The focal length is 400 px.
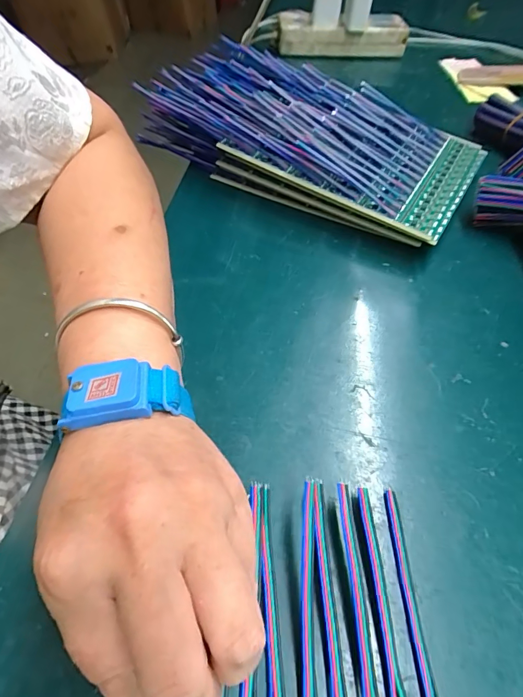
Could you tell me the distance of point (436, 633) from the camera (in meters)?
0.172

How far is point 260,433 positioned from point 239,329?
78 millimetres

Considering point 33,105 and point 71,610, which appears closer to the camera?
point 71,610

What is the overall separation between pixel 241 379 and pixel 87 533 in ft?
0.457

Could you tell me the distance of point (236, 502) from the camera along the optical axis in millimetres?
154

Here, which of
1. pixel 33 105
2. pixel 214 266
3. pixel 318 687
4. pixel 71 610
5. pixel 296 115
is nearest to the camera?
pixel 71 610

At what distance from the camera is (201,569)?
127mm

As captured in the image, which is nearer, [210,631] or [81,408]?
[210,631]

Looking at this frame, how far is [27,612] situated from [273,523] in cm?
11.5

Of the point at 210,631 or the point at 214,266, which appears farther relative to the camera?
the point at 214,266

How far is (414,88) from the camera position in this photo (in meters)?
0.586

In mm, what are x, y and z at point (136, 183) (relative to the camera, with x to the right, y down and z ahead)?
(-80, -105, 252)

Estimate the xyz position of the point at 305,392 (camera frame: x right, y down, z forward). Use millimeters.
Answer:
(27, 27, 244)

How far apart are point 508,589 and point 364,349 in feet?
0.474

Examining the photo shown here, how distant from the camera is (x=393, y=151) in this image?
0.372m

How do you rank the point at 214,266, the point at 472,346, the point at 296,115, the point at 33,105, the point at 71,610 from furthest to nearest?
the point at 296,115, the point at 214,266, the point at 472,346, the point at 33,105, the point at 71,610

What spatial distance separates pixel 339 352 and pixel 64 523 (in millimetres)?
186

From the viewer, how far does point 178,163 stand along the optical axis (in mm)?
394

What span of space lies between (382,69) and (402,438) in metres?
0.680

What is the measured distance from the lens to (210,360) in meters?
0.256

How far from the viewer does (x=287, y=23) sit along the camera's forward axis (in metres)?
0.638

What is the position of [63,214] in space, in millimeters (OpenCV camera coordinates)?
(-116, -78, 232)

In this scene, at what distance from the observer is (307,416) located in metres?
0.234
